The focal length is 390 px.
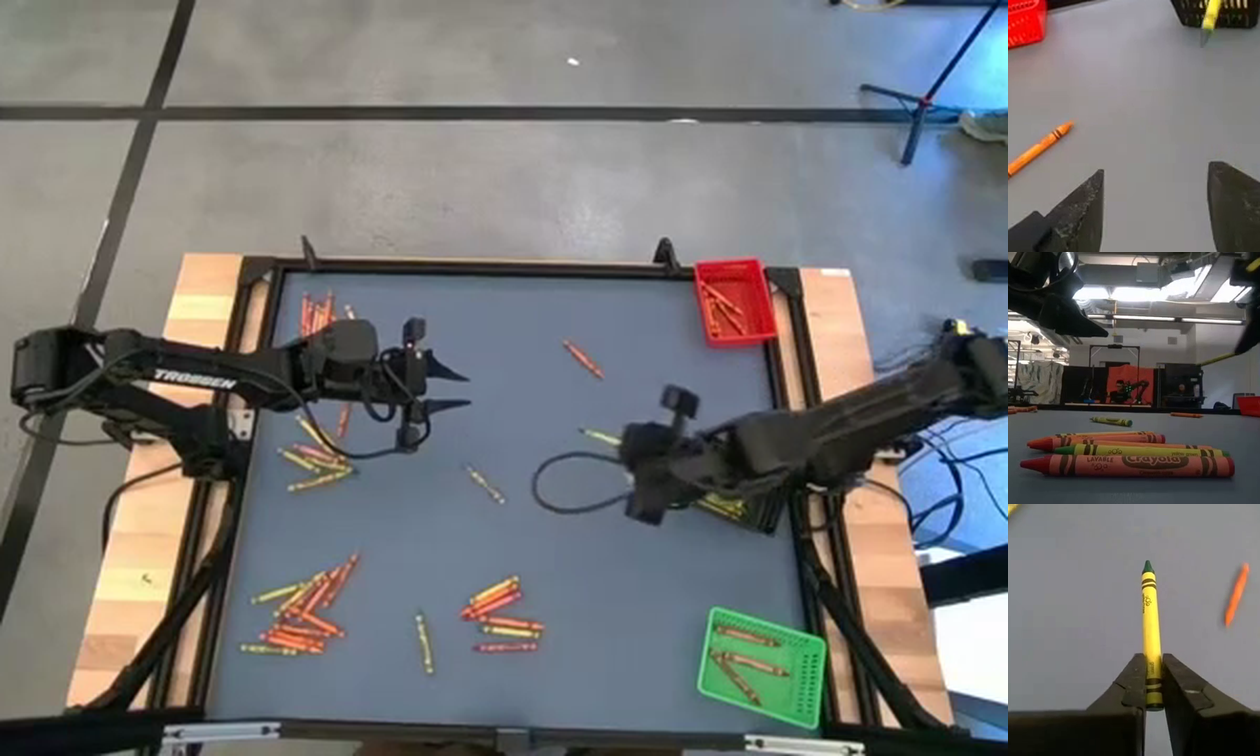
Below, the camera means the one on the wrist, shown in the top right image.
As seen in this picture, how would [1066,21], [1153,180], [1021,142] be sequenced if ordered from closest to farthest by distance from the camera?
1. [1153,180]
2. [1021,142]
3. [1066,21]

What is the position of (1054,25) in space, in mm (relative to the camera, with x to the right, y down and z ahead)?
(-115, -144, 548)

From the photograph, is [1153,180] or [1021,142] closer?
[1153,180]

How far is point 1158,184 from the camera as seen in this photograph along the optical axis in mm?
309

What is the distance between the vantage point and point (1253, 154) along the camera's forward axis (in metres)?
0.313

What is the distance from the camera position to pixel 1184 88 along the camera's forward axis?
38.9 centimetres

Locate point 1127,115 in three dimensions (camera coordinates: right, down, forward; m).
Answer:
(-0.007, -0.010, 0.376)

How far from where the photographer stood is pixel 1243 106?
1.158 feet

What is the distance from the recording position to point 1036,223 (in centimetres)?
7.0

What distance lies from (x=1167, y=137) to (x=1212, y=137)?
0.039 meters

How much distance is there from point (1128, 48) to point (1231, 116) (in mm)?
170

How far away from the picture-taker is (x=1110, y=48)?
0.471 meters

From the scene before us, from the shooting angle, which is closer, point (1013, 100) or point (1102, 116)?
point (1102, 116)

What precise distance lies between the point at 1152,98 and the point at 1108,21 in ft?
0.614

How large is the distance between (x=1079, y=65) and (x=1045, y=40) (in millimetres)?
97

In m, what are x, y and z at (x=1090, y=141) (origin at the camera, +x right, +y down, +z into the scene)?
(-0.041, 0.014, 0.361)

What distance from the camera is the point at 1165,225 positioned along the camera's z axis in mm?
282

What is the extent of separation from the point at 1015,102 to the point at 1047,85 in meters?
0.040

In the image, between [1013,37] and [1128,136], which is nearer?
[1128,136]

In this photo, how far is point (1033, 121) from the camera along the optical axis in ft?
1.311

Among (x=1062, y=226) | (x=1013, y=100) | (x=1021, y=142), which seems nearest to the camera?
(x=1062, y=226)

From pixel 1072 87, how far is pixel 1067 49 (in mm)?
84

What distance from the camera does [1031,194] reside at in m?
0.329
